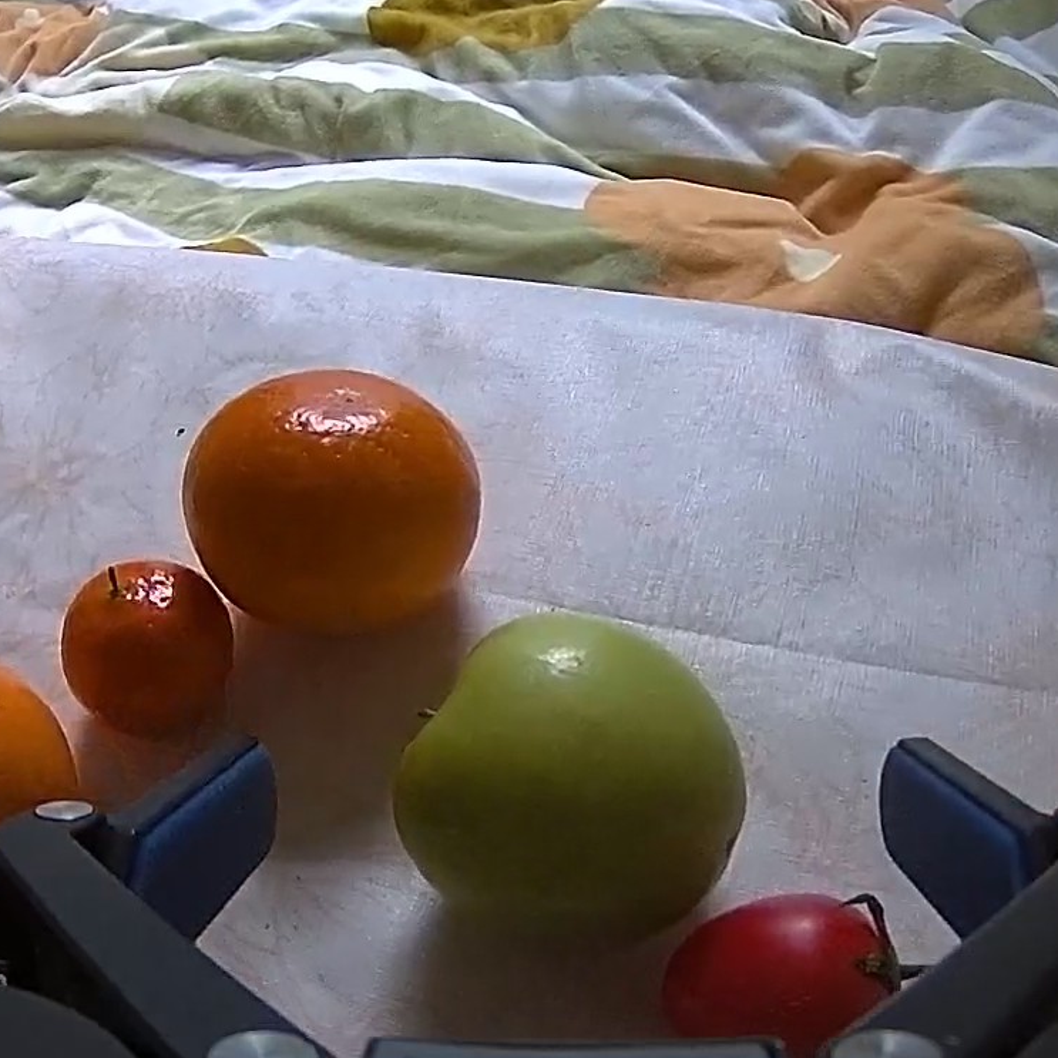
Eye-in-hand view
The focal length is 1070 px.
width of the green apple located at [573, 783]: 5.2 cm
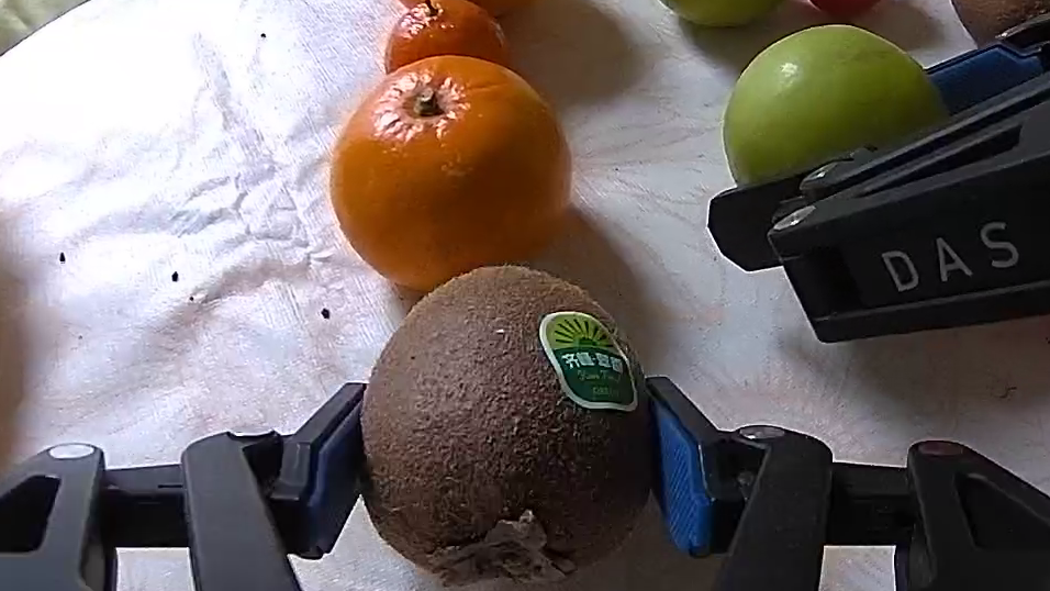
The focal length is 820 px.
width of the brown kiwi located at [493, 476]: 4.5 cm
